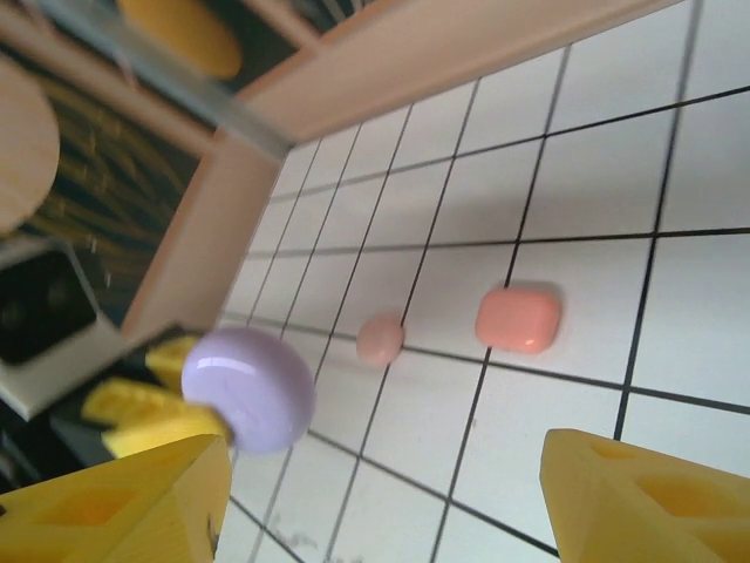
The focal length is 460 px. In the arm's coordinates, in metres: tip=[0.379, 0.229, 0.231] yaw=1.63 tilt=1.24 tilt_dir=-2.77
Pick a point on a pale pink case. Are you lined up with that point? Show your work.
Pale pink case: pixel (380, 338)
Where the gripper would land if it went straight down: (696, 558)
Error right in the picture ≈ -0.175 m
Error up in the picture ≈ 0.185 m
Picture right, in the arm's axes = (cos(yaw), sin(yaw)) = (cos(1.63), sin(1.63)) = (-0.059, 0.998)
Picture up, in the arm's axes = (-sin(yaw), cos(yaw)) = (-0.998, -0.059)
Move = error right × picture right + error up × picture up = -0.175 × (-0.059, 0.998) + 0.185 × (-0.998, -0.059) = (-0.174, -0.186) m
Target = tip + move = (0.379, 0.229) + (-0.174, -0.186) = (0.205, 0.043) m
Length of the move = √((-0.174)² + (-0.186)²) = 0.255 m
Lined up (within 0.02 m)? 0.255 ≥ 0.02, so no
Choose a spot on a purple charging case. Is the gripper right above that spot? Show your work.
Purple charging case: pixel (249, 389)
Where the gripper would land if it went straight down: (696, 558)
Error right in the picture ≈ -0.062 m
Error up in the picture ≈ 0.036 m
Picture right, in the arm's axes = (cos(yaw), sin(yaw)) = (cos(1.63), sin(1.63)) = (-0.059, 0.998)
Picture up, in the arm's axes = (-sin(yaw), cos(yaw)) = (-0.998, -0.059)
Move = error right × picture right + error up × picture up = -0.062 × (-0.059, 0.998) + 0.036 × (-0.998, -0.059) = (-0.032, -0.064) m
Target = tip + move = (0.379, 0.229) + (-0.032, -0.064) = (0.347, 0.165) m
Length of the move = √((-0.032)² + (-0.064)²) = 0.072 m
Lined up (within 0.02 m)? 0.072 ≥ 0.02, so no
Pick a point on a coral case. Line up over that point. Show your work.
Coral case: pixel (518, 318)
Where the gripper would land if it went straight down: (696, 558)
Error right in the picture ≈ -0.047 m
Error up in the picture ≈ 0.146 m
Picture right, in the arm's axes = (cos(yaw), sin(yaw)) = (cos(1.63), sin(1.63)) = (-0.059, 0.998)
Picture up, in the arm's axes = (-sin(yaw), cos(yaw)) = (-0.998, -0.059)
Move = error right × picture right + error up × picture up = -0.047 × (-0.059, 0.998) + 0.146 × (-0.998, -0.059) = (-0.143, -0.056) m
Target = tip + move = (0.379, 0.229) + (-0.143, -0.056) = (0.236, 0.173) m
Length of the move = √((-0.143)² + (-0.056)²) = 0.154 m
Already lined up (within 0.02 m)? 0.154 ≥ 0.02, so no
